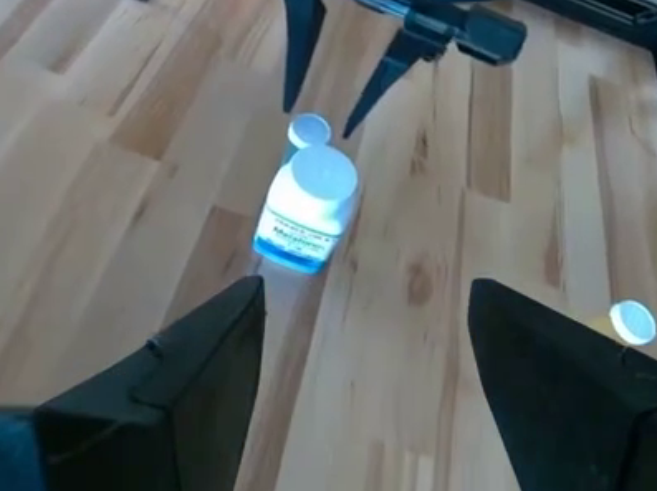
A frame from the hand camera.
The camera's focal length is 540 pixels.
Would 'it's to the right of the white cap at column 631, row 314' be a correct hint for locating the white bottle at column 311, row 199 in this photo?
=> No
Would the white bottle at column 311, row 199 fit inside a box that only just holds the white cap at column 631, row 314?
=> No
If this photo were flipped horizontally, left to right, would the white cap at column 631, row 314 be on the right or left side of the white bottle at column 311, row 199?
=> Left
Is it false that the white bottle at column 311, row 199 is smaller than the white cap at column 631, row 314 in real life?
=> Yes
